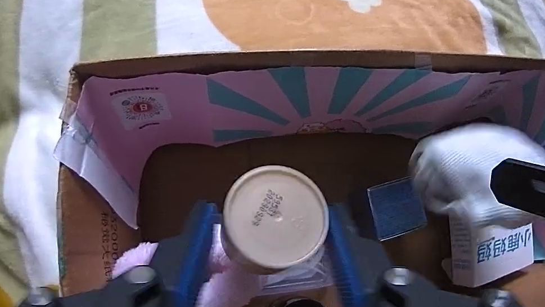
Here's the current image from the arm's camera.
(1) If we want the small blue packet near (393, 207) and the beige round bottle near (276, 216) less likely to touch, which way should the small blue packet near (393, 207) be nudged sideways in the picture, left or right?
[a] right
[b] left
Solution: a
(2) In the camera image, which way does the gripper travel when it goes straight from the small blue packet near (393, 207) over to the beige round bottle near (276, 216): right or left?
[a] left
[b] right
Solution: a
(3) If a photographer sorted just the small blue packet near (393, 207) and the beige round bottle near (276, 216) into near and far layers, would the small blue packet near (393, 207) go in the foreground or the background?
[a] the background
[b] the foreground
Solution: a
(4) Is it false that the beige round bottle near (276, 216) is closer to the camera than the small blue packet near (393, 207)?
[a] yes
[b] no
Solution: b
